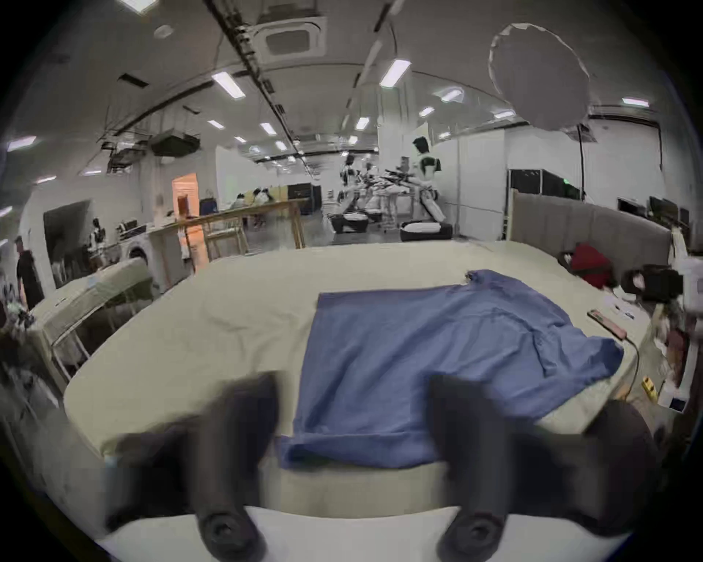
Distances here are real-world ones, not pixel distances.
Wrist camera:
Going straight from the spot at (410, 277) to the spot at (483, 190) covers 110.3 inches.
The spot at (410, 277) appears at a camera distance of 27.1 inches.
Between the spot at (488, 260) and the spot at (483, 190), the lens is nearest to the spot at (488, 260).
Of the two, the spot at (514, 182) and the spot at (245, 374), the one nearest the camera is the spot at (245, 374).
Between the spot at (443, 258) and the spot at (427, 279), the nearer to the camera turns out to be the spot at (427, 279).
